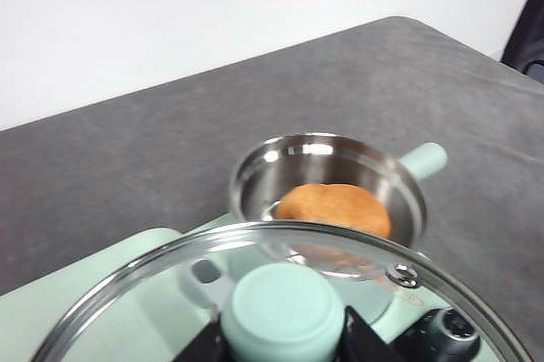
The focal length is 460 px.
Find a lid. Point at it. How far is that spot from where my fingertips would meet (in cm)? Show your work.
Where the fingertips would meet: pixel (287, 325), depth ≈ 12.3 cm
Lid: pixel (220, 344), depth ≈ 10.1 cm
Forward = object depth − fingertip depth = 10.1 − 12.3 = -2.2 cm
Right of the fingertips ≈ -1.5 cm
Down from the fingertips ≈ -0.2 cm
Total distance = √(forward² + right² + down²) = √((-2.2)² + (-1.5)² + (-0.2)²) = 2.7 cm
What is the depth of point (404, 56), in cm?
85.5
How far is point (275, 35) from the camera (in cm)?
79.6
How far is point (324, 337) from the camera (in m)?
0.107
